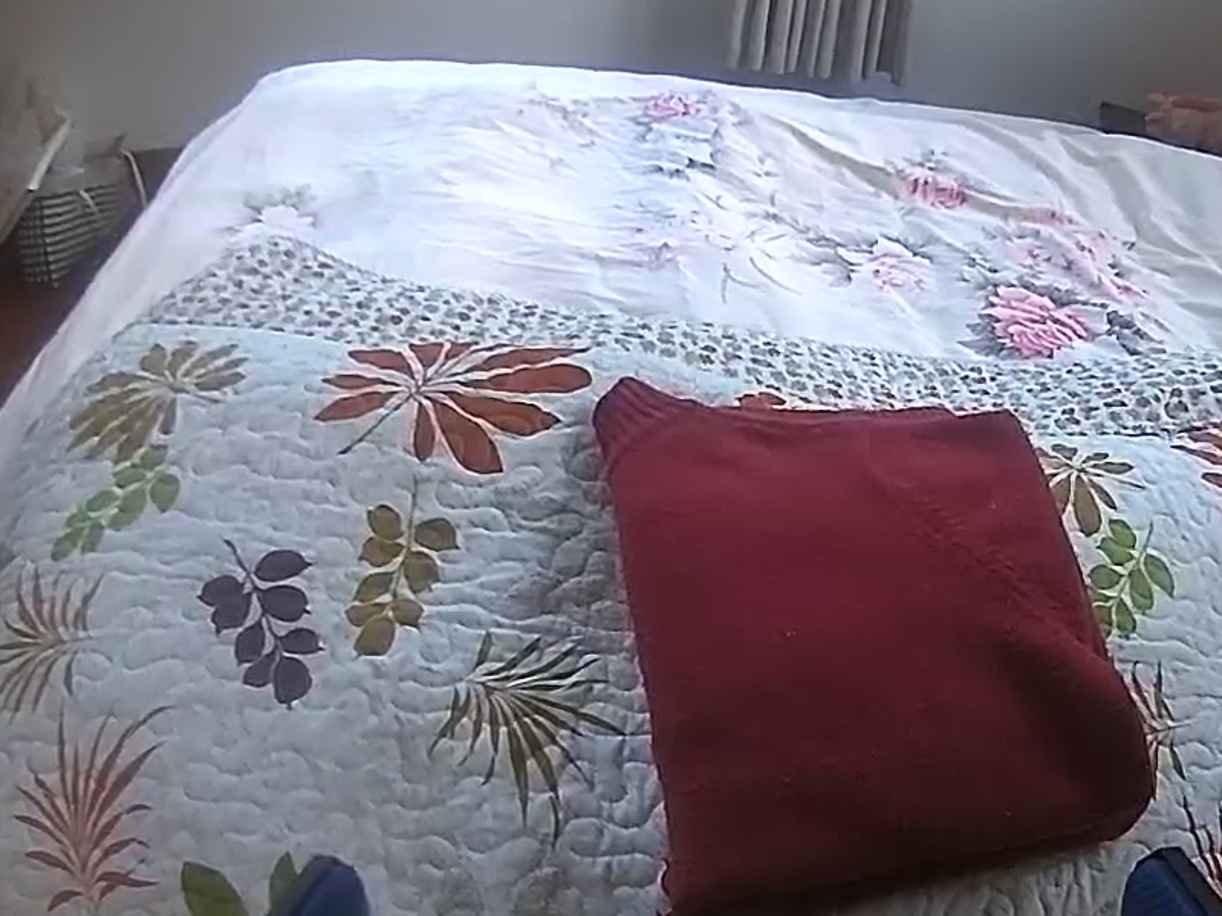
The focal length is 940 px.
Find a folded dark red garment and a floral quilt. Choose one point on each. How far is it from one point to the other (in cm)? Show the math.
Folded dark red garment: at (869, 644), depth ≈ 43.1 cm
Floral quilt: at (164, 620), depth ≈ 44.0 cm
Gap in the image plane ≈ 37.1 cm
Depth gap = 44.0 − 43.1 = 0.9 cm
Distance = √(gap in the image plane² + depth gap²) = √(37.1² + 0.9²) = 37.1 cm
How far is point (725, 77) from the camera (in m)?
1.897
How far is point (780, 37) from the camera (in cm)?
175.0
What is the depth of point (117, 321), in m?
0.931
